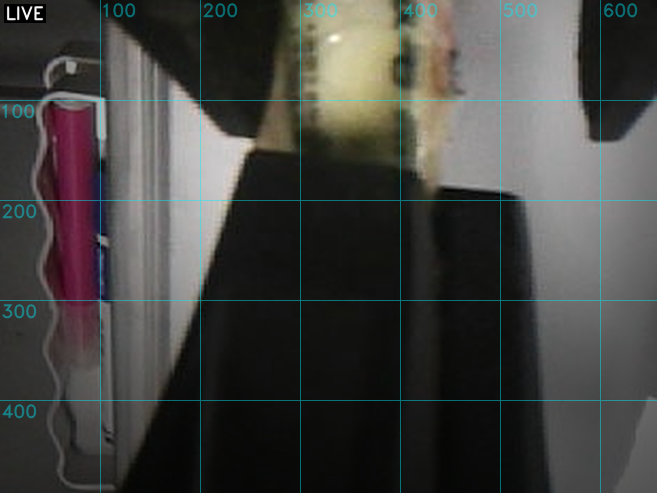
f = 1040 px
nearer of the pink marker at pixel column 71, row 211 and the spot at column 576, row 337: the spot at column 576, row 337
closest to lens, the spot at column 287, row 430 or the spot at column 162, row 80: the spot at column 287, row 430
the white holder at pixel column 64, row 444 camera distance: 48.0 cm
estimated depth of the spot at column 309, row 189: 12.2 cm
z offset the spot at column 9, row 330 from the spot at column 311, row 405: 108.5 cm
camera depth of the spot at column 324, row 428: 11.3 cm
